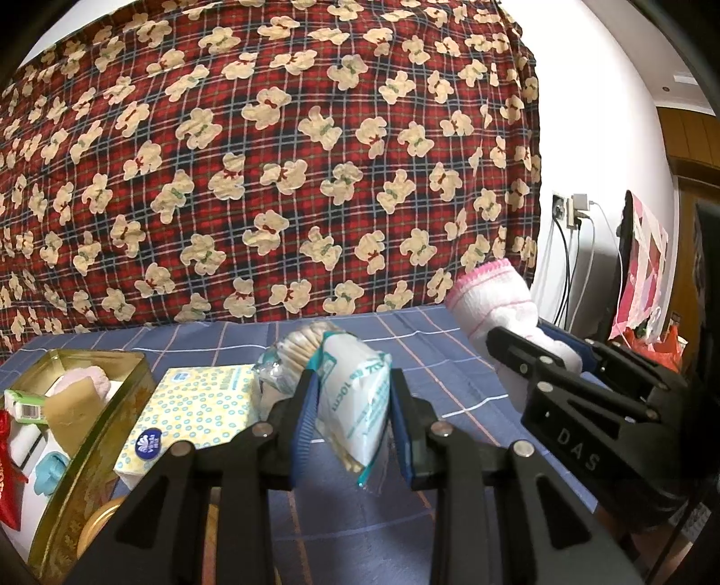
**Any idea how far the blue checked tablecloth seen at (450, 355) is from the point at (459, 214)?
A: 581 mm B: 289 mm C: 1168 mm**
B

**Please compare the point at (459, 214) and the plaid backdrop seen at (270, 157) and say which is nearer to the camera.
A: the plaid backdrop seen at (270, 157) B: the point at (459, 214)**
A

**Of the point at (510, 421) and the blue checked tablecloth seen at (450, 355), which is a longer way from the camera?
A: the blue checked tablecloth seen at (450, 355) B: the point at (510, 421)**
A

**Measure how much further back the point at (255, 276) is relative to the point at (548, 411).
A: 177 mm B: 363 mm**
B

